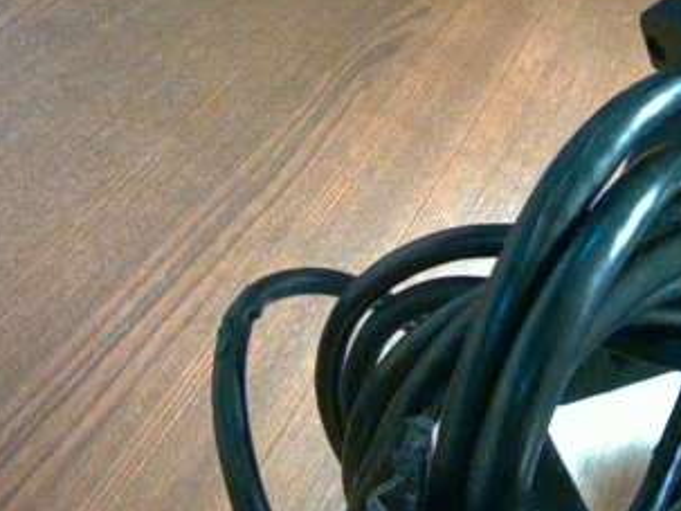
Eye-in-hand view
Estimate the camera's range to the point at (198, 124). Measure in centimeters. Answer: 44.0 centimeters
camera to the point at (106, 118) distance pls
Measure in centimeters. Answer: 42.7 centimeters
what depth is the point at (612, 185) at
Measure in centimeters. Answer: 8.3 centimeters
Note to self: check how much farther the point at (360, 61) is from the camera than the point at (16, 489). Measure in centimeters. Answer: 15.9 centimeters
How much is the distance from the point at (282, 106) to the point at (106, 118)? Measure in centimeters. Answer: 9.8 centimeters
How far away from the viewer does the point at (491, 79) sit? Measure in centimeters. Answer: 52.3 centimeters
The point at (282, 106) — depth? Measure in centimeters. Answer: 46.2 centimeters
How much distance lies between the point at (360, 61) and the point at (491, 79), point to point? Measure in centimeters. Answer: 10.0 centimeters
